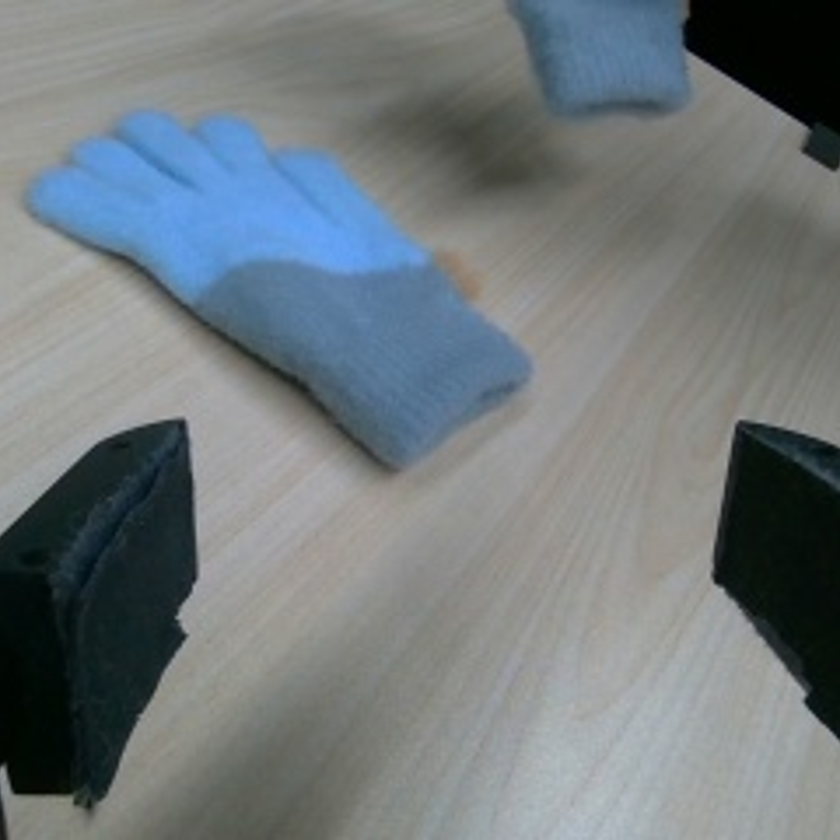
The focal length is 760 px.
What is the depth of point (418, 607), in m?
0.16
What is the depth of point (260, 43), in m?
0.28
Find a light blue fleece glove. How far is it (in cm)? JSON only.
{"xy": [607, 43], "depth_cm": 21.5}
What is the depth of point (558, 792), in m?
0.14
